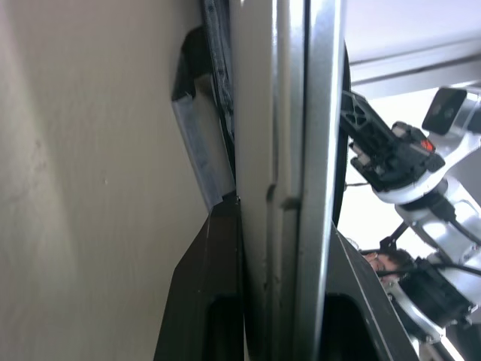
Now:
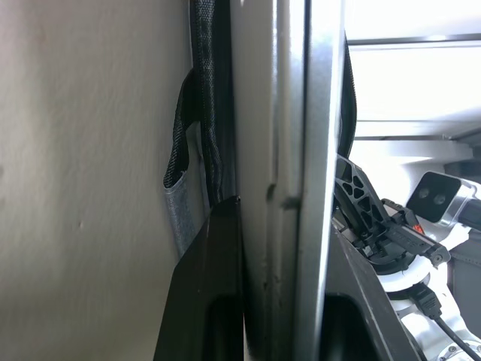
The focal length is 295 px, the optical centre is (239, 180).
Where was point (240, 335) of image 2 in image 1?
on the gripper
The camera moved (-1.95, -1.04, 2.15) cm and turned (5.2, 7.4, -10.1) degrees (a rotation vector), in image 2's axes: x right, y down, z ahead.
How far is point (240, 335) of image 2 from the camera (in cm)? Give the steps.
Same point in image 1: it moves with the camera, so can't triangulate
Estimated depth ≈ 6.0 cm
